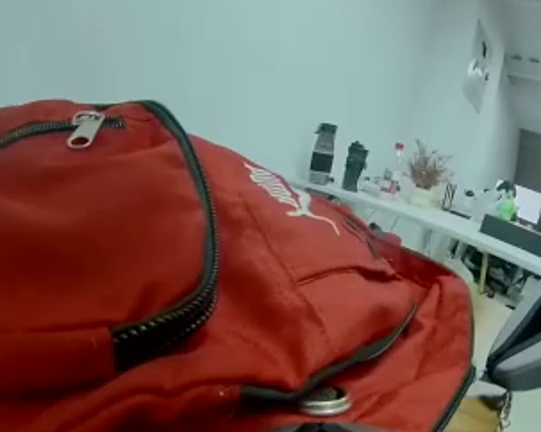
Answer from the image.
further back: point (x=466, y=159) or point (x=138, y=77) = Point (x=466, y=159)
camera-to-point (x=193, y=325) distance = 85 millimeters
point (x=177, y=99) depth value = 867 millimeters
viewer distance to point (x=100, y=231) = 88 millimeters
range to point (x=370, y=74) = 1342 millimeters
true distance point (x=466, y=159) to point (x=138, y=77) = 2306 millimeters
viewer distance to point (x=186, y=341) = 83 millimeters
